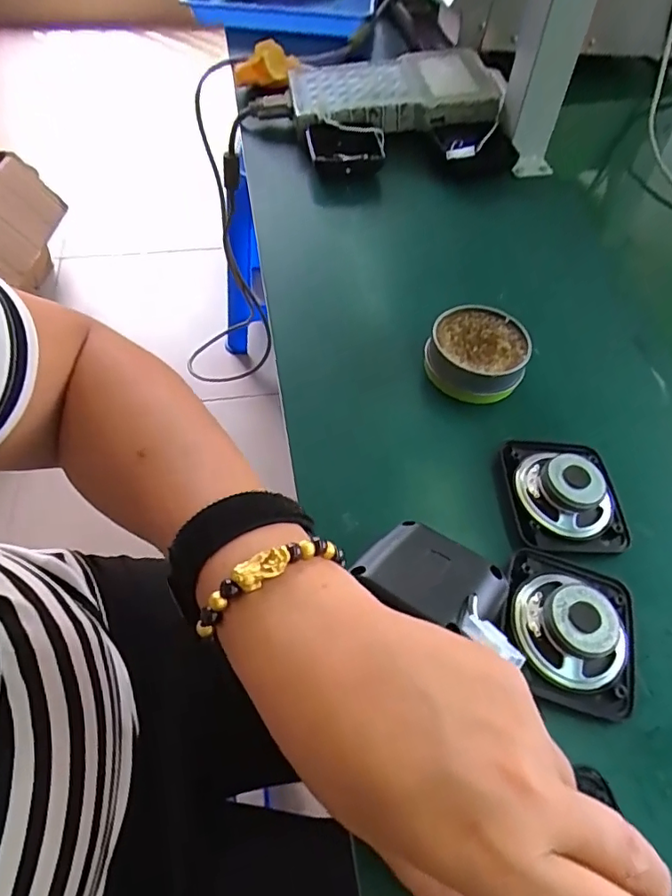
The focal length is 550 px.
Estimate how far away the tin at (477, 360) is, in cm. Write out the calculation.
Edges: (423, 353), (532, 353)
Real span ≈ 7.3 cm
Span in the image = 532 - 423 = 109 px
Distance = focal length · real span / span in the image = 550 · 7.3 / 109 = 36.8 cm
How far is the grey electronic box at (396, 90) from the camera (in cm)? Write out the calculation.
Edges: (292, 109), (504, 81)
Real span ≈ 21.4 cm
Span in the image = √((504 - 292)² + (109 - 81)²) = 214 px
Distance = focal length · real span / span in the image = 550 · 21.4 / 214 = 55.0 cm
